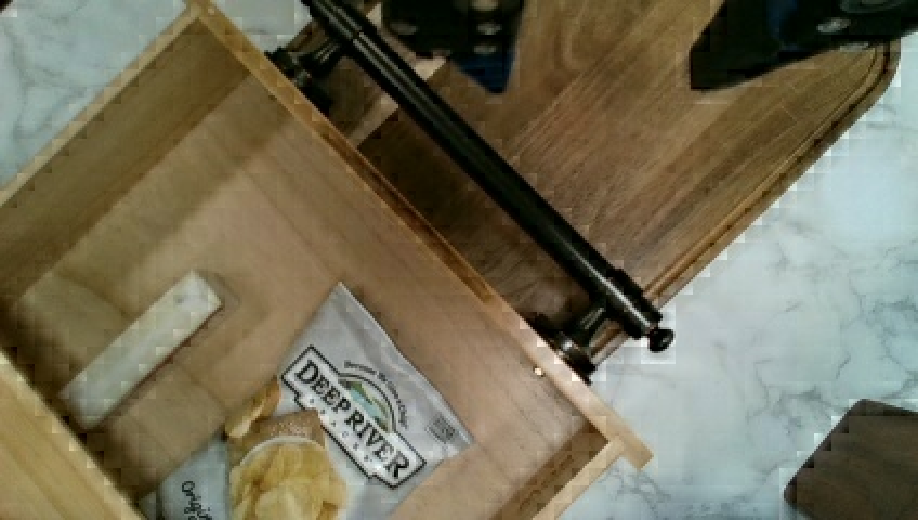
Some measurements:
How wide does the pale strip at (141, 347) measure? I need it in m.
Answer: 0.031 metres
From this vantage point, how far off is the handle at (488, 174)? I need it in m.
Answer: 0.391 metres
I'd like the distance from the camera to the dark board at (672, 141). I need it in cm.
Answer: 45.3 centimetres
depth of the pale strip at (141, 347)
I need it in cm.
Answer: 40.9 centimetres
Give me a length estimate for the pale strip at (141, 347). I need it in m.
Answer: 0.115 metres
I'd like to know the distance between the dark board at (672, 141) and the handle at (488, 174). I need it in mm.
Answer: 144 millimetres
